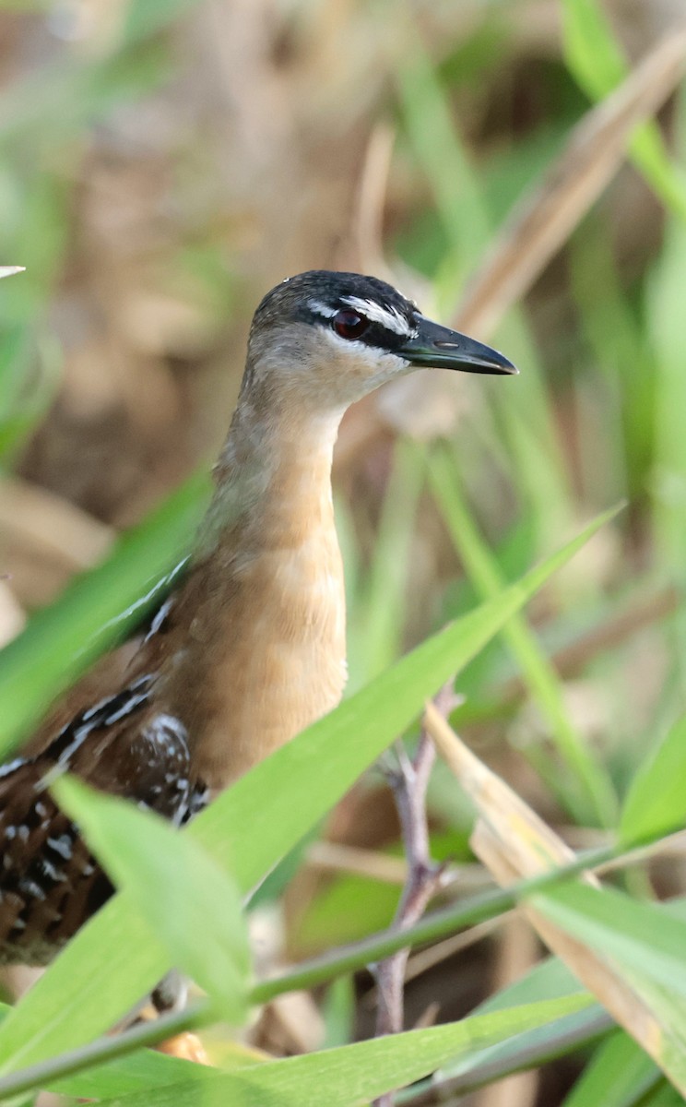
Operator: How far into the scene is the green grass blade at x=524, y=649, counting from the camera? Give it in centimetres. A rough figure will do.
Robot: ~32 centimetres.
